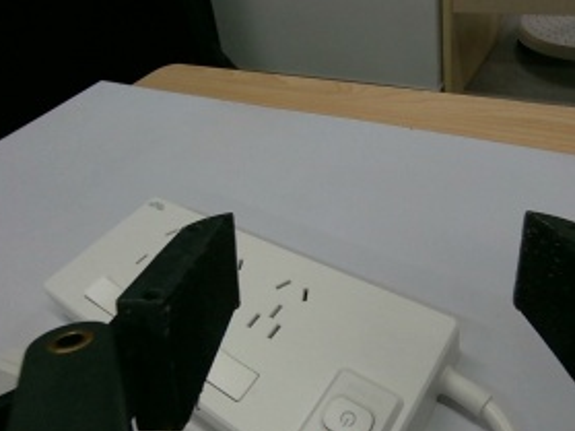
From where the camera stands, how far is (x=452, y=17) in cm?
126.3

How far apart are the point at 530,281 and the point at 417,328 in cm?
9.9

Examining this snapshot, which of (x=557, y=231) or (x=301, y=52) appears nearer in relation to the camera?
(x=557, y=231)

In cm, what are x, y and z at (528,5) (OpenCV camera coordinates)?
(64.7, -56.6, 112.5)

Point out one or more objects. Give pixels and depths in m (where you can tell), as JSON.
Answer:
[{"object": "power strip", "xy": [256, 322], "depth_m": 0.209}, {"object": "white cable", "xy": [481, 407]}, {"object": "power button", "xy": [351, 421], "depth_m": 0.163}]

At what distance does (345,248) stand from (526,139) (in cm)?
18.3

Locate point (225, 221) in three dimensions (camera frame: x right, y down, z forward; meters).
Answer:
(-0.013, 0.001, 0.097)

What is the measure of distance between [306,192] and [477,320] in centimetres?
14.8

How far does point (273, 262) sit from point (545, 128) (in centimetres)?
25.2

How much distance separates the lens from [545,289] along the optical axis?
0.09 meters

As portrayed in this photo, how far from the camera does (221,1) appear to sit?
159.6cm

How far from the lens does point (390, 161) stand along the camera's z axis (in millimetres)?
316

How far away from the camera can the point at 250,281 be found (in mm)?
229

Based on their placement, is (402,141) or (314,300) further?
(402,141)

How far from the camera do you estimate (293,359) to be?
19.0 centimetres

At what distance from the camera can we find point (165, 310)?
69 mm

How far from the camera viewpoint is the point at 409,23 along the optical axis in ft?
4.30

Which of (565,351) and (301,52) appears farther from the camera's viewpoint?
(301,52)
